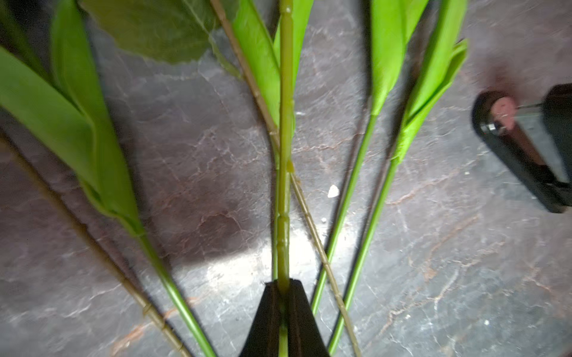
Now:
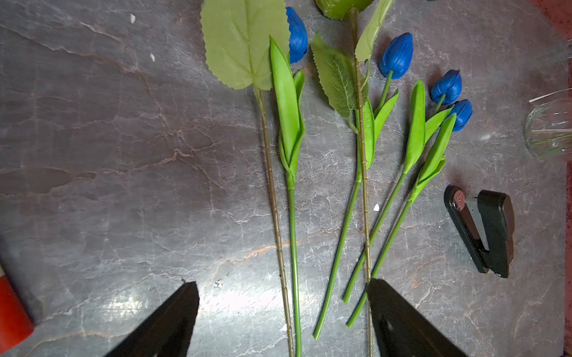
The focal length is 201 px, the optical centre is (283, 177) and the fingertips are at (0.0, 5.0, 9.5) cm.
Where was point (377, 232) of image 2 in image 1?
[341, 230]
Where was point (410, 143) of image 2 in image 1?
[377, 48]
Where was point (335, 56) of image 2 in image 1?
out of view
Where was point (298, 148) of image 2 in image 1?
[117, 161]
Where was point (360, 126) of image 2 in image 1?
[239, 63]
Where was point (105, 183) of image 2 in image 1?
out of view
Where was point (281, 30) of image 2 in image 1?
out of view
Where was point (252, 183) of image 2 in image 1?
[68, 250]
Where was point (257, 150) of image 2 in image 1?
[48, 194]
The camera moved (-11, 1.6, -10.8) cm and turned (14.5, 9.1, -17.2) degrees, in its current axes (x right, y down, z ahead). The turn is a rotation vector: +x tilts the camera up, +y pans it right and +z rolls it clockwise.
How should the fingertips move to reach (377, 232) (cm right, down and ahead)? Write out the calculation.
In image 1: (341, 230)
Lens distortion: small
Corrected for the turn = (341, 230) rotated by (-14.5, -9.1, 17.2) degrees = (285, 299)
Shift in x = 285 − 377 = -92 px
Pixels from centre = 285 − 283 = 2 px
Depth = (focal length × move right − pixels from centre × move ahead) ÷ shift = (201 × (-11) − 2 × (-10.8)) ÷ (-92) = (-2211 − (-21.6)) ÷ (-92) = -2189.4 ÷ (-92) = 23.8 cm
Right of the camera ≈ 11.1 cm
Down from the camera ≈ 6.2 cm
From the fingertips = (right, down, depth) − fingertips = (11.1, 6.2, 23.8) − (0.0, 5.0, 9.5) = (11.1, 1.2, 14.3) cm
Between the fingers? no
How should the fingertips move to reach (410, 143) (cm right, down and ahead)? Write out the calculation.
In image 1: (377, 48)
Lens distortion: small
Corrected for the turn = (377, 48) rotated by (-14.5, -9.1, 17.2) degrees = (355, 139)
Shift in x = 355 − 410 = -55 px
Pixels from centre = 355 − 283 = 72 px
Depth = (focal length × move right − pixels from centre × move ahead) ÷ shift = (201 × (-11) − 72 × (-10.8)) ÷ (-55) = (-2211 − (-777.6)) ÷ (-55) = -1433.4 ÷ (-55) = 26.1 cm
Right of the camera ≈ 16.6 cm
Down from the camera ≈ -4.0 cm
From the fingertips = (right, down, depth) − fingertips = (16.6, -4.0, 26.1) − (0.0, 5.0, 9.5) = (16.6, -9.0, 16.6) cm
Between the fingers? no
